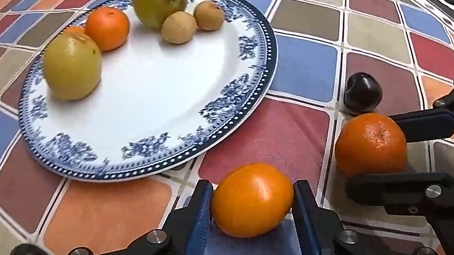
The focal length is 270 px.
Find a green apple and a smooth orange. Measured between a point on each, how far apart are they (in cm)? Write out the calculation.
Green apple: pixel (160, 0), depth ≈ 19.5 cm
Smooth orange: pixel (253, 200), depth ≈ 10.4 cm
Gap across the image ≈ 15.2 cm
Depth gap = 19.5 − 10.4 = 9.1 cm
Total distance = √(gap across the image² + depth gap²) = √(15.2² + 9.1²) = 17.7 cm
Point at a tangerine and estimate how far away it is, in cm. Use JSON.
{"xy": [107, 28], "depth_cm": 18.5}
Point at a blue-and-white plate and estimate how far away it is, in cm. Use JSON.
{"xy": [103, 163], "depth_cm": 13.3}
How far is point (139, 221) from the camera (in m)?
0.127
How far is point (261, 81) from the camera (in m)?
0.170
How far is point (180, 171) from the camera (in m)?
0.146
